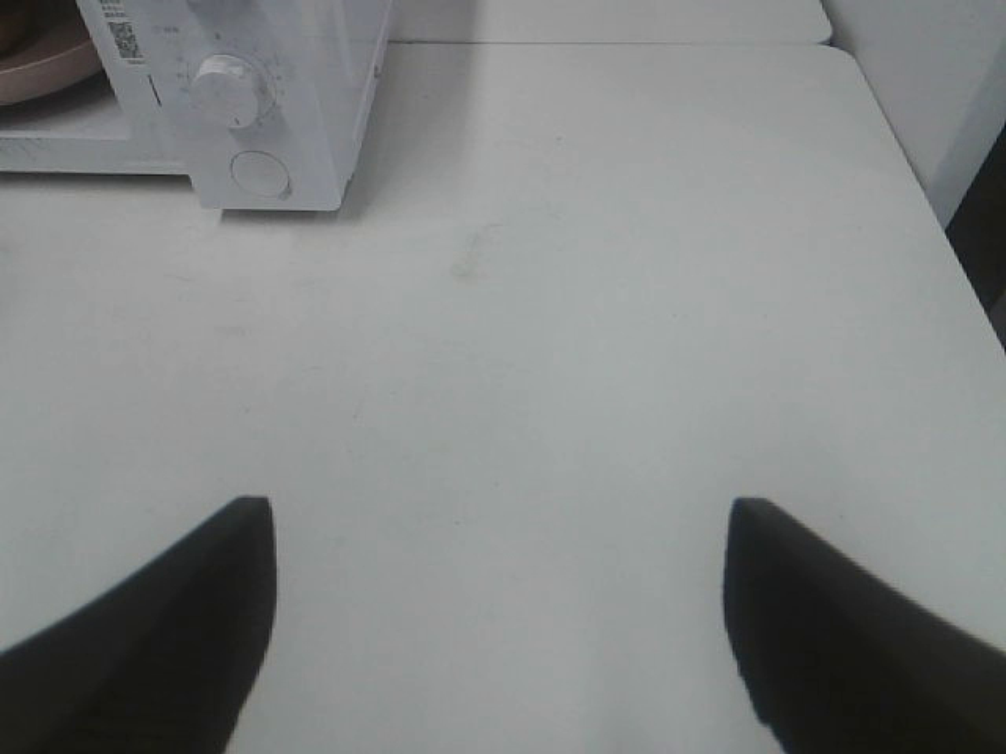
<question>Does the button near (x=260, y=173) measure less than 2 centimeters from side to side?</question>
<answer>No.</answer>
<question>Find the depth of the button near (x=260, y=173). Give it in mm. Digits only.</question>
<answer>494</answer>
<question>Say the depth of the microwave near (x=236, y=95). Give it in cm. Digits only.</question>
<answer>43.4</answer>
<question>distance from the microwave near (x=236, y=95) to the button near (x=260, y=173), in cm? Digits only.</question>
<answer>6.8</answer>
